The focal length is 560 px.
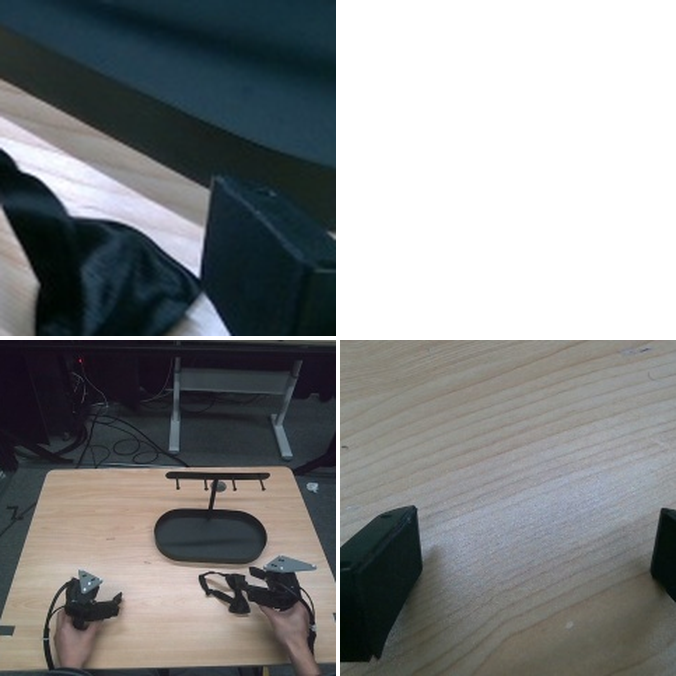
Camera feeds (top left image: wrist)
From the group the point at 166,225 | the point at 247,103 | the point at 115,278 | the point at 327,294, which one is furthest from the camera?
the point at 247,103

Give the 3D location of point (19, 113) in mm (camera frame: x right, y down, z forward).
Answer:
(-54, -20, 198)

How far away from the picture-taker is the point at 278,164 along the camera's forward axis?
0.161m

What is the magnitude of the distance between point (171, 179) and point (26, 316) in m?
0.065

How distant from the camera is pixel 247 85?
0.694ft

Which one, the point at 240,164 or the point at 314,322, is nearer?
the point at 314,322

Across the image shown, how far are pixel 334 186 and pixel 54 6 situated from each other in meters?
0.138

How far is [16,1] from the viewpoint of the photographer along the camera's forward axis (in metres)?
0.234

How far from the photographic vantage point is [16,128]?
19.4 cm

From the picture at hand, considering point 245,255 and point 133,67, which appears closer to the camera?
point 245,255

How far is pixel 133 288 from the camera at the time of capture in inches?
5.87

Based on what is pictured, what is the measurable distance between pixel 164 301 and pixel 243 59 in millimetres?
107

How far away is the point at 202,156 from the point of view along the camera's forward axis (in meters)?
0.174

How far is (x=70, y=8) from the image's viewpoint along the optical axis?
0.763 feet

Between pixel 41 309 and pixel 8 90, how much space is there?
0.316 feet

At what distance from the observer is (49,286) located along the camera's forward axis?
0.445 ft

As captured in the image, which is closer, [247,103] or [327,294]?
[327,294]

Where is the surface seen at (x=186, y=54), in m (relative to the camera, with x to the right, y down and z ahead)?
(0.006, -0.043, 0.220)

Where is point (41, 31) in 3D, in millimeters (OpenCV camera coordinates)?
(-51, -56, 223)

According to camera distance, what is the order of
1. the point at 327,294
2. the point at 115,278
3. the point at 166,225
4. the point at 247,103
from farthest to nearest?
1. the point at 247,103
2. the point at 166,225
3. the point at 115,278
4. the point at 327,294

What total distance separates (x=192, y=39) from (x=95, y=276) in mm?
114

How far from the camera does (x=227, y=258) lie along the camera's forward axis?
0.339 ft

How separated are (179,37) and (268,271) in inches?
6.01
